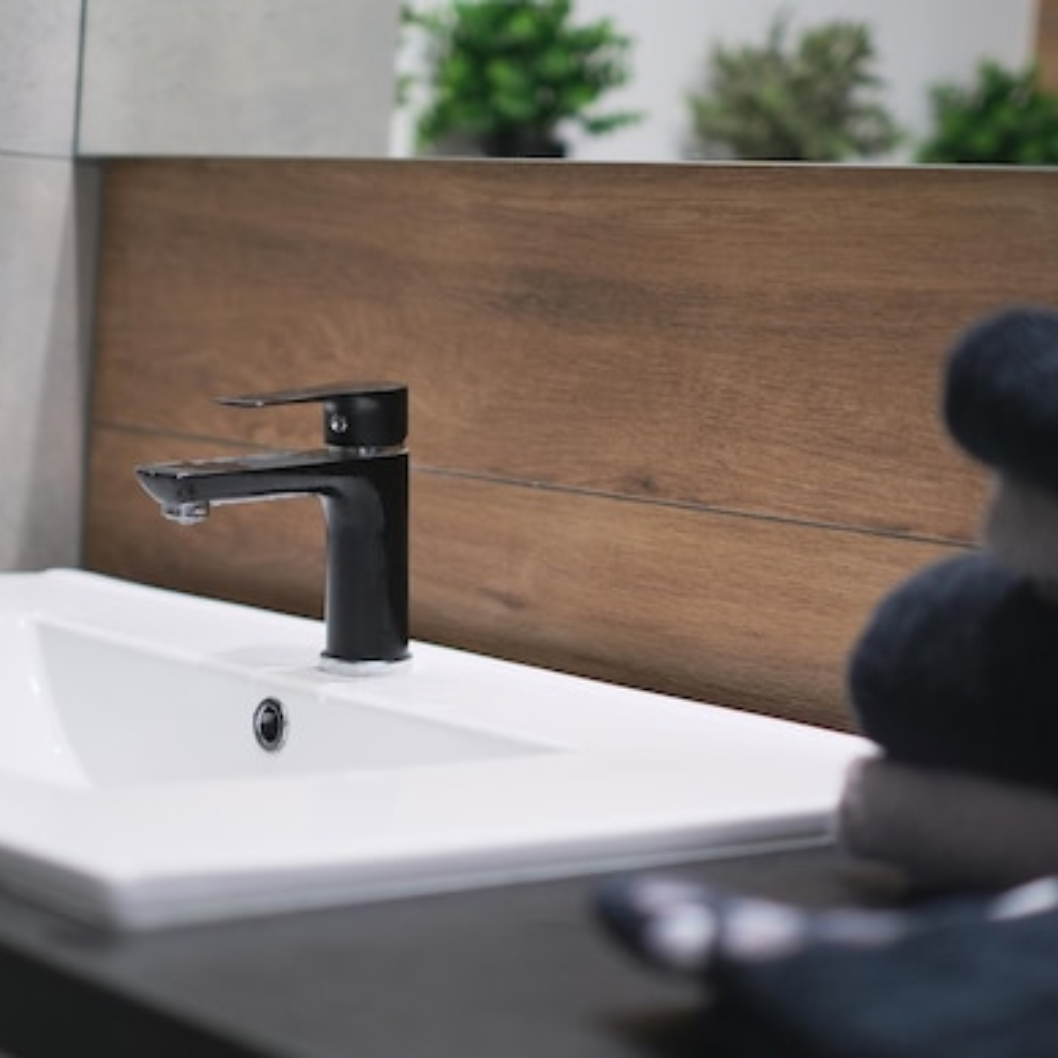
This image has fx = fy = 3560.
What distance is the black faucet from the camera at? Round it. Reply in plain English. Along the camera's viewing axis, the black faucet is 2.3m out.
